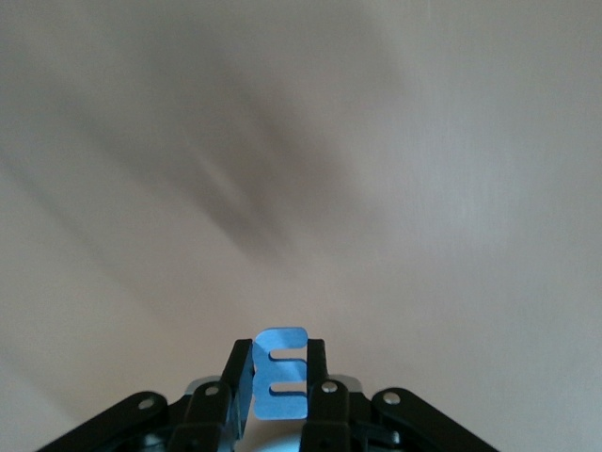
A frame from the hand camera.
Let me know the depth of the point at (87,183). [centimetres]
About 24.2cm.
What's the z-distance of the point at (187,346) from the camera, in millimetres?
Approximately 283mm.
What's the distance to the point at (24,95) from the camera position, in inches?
Estimated at 8.9in.
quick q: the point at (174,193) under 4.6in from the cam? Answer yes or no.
No
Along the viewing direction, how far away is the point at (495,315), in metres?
0.243m, roughly.
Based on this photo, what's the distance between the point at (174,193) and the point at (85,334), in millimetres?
~152mm
